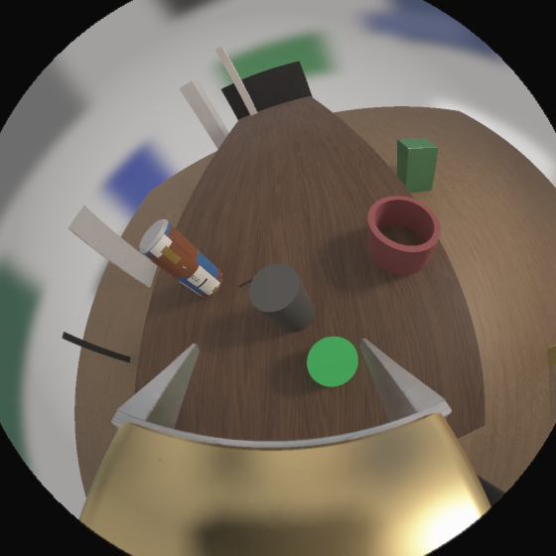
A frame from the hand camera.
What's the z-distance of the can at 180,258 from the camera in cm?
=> Roughly 22.2 cm
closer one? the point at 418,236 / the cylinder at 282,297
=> The cylinder at 282,297
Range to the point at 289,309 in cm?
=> Roughly 16.7 cm
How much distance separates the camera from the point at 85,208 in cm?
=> Roughly 118.5 cm
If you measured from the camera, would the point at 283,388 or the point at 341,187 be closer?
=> The point at 283,388
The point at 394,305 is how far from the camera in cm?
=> Roughly 19.4 cm
